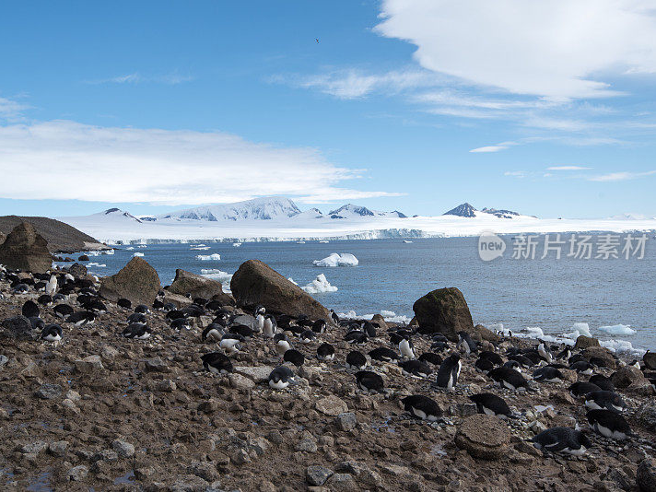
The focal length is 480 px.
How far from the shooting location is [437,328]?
1805 cm

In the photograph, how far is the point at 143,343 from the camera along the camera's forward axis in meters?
9.81

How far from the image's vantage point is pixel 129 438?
509 centimetres

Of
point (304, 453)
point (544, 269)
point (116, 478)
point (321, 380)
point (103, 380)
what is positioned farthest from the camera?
point (544, 269)

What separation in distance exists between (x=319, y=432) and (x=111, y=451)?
7.70 feet

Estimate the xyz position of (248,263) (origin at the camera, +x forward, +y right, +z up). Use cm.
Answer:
(1783, -298, -68)

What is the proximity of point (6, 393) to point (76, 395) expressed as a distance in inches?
33.7

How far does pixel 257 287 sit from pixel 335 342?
5185 mm

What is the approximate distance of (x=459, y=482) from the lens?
15.9 feet

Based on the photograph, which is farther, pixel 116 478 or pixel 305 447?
pixel 305 447

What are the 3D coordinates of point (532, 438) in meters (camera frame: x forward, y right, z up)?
(6.32, 2.65, -2.50)

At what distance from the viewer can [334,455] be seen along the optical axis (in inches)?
201

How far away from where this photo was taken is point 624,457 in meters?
6.16

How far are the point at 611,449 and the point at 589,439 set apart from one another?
276 millimetres

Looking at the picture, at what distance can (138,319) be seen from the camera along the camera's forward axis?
37.0ft

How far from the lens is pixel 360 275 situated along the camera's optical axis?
53689 millimetres

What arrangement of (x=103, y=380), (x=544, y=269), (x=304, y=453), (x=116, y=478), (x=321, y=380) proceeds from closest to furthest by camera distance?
(x=116, y=478) < (x=304, y=453) < (x=103, y=380) < (x=321, y=380) < (x=544, y=269)

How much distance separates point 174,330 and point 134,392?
5386 mm

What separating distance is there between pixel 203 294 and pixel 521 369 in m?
14.2

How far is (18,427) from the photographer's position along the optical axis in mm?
5080

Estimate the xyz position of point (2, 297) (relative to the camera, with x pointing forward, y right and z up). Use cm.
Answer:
(1433, -991, -156)

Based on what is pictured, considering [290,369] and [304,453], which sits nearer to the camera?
[304,453]

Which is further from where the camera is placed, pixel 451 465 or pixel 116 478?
pixel 451 465
